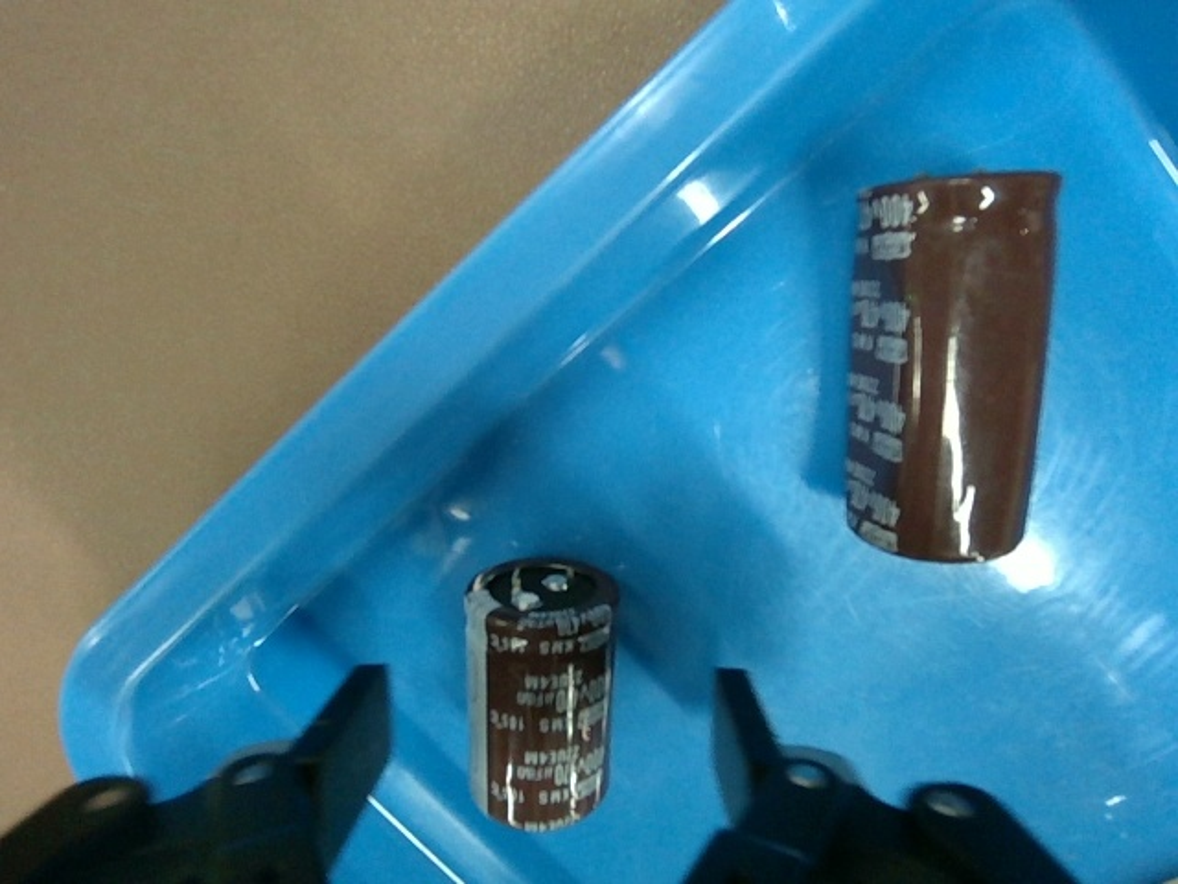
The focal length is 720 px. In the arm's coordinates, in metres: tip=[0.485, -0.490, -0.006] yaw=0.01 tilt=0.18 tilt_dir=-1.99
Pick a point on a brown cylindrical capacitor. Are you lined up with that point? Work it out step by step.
Brown cylindrical capacitor: pixel (542, 691)
Going straight down, the gripper lands at: (550, 719)
Error right in the picture ≈ 0.003 m
Error up in the picture ≈ 0.027 m
Picture right, in the arm's axes = (cos(yaw), sin(yaw)) = (cos(0.01), sin(0.01)) = (1.000, 0.010)
Picture up, in the arm's axes = (-sin(yaw), cos(yaw)) = (-0.010, 1.000)
Move = error right × picture right + error up × picture up = 0.003 × (1.000, 0.010) + 0.027 × (-0.010, 1.000) = (0.003, 0.027) m
New position = tip + move = (0.485, -0.490) + (0.003, 0.027) = (0.488, -0.463) m
Length of the move = √(0.003² + 0.027²) = 0.027 m
Lined up (within 0.02 m)? 0.027 ≥ 0.02, so no
